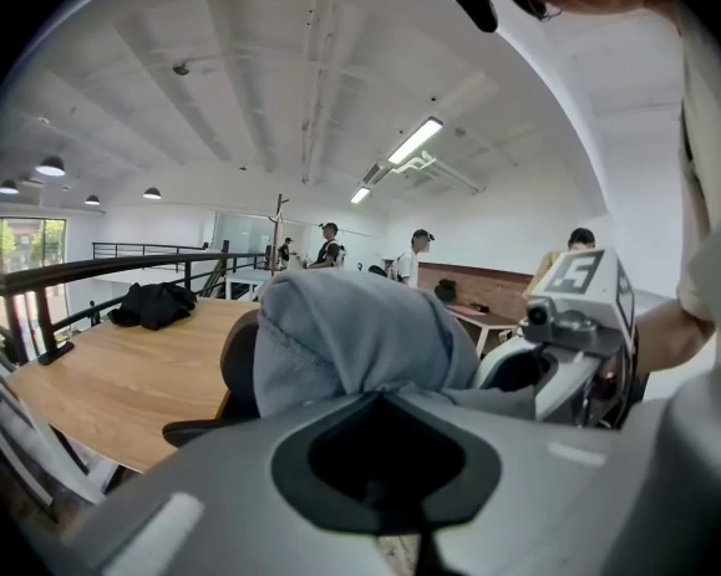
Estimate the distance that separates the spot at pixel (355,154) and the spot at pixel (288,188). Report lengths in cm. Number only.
281

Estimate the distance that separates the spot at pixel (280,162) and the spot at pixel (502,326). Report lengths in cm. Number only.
641

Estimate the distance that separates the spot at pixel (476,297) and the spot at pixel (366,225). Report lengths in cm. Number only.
431

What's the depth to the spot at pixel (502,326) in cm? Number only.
199

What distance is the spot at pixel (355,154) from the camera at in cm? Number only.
381

